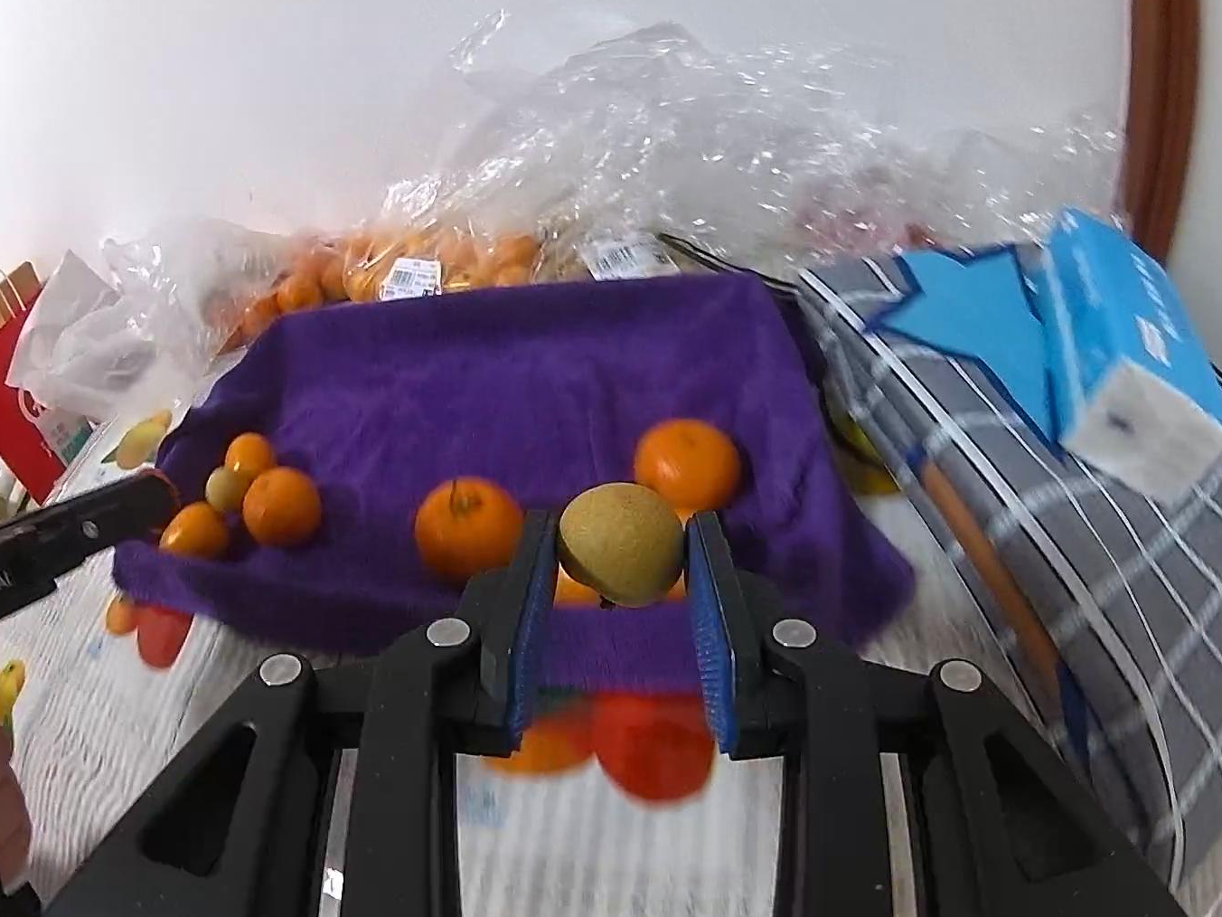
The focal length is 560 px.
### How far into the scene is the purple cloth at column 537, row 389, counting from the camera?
29.7 cm, roughly.

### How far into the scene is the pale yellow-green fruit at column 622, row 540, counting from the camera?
10.1 cm, roughly.

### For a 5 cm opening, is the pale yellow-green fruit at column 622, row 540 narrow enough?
yes

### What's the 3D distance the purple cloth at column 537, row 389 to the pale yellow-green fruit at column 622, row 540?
I'd say 20.3 cm.

